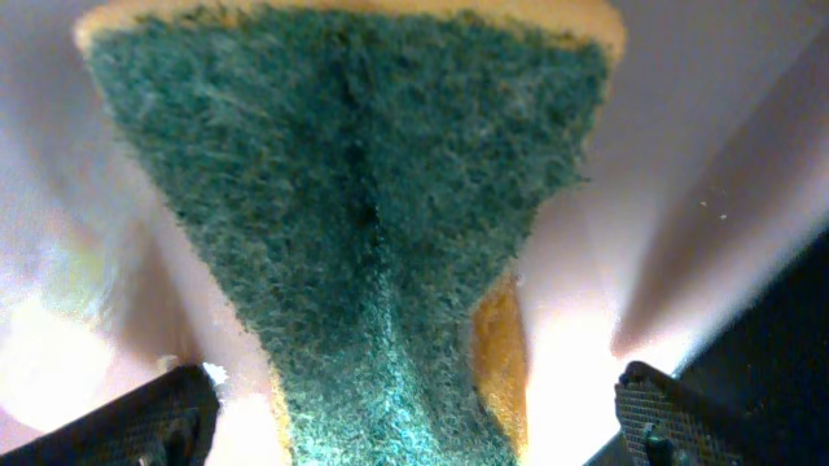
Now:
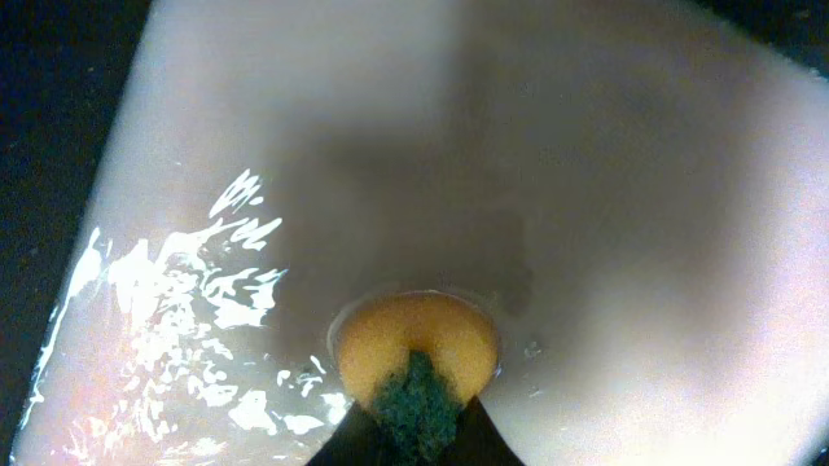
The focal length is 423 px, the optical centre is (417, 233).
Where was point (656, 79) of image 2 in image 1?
out of view
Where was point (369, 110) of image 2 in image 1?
out of view
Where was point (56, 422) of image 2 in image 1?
out of view
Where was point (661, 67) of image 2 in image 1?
out of view
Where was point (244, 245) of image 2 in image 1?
out of view
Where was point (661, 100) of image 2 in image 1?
out of view
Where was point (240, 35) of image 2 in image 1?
out of view
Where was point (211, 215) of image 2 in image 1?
out of view
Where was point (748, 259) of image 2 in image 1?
out of view
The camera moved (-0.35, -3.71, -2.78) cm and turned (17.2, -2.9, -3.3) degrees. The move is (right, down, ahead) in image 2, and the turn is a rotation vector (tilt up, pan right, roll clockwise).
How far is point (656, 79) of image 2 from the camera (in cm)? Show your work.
Match in image 1: out of view, so can't triangulate
Depth ≈ 7.9 cm
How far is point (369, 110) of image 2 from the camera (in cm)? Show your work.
Match in image 1: out of view, so can't triangulate
Depth ≈ 7.8 cm
